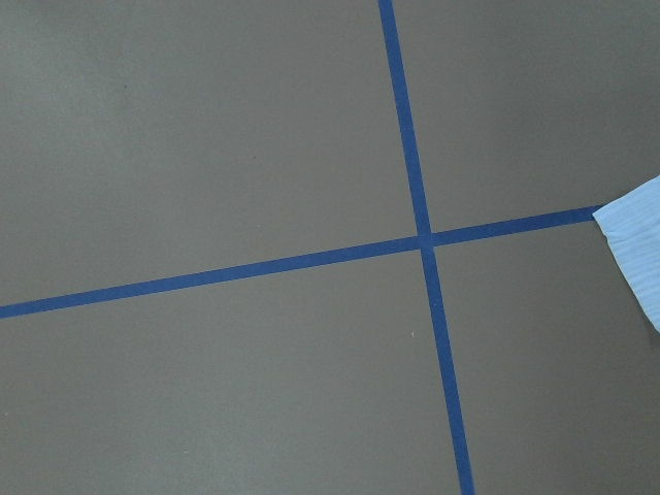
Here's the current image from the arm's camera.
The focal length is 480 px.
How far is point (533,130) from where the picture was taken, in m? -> 0.341 meters or so.
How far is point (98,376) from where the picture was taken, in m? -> 0.390 meters or so.
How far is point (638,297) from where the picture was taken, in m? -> 0.334 meters or so.
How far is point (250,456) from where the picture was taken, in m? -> 0.378 meters or so.
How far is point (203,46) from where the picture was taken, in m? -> 0.369 meters or so.
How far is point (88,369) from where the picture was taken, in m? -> 0.390 meters or so.
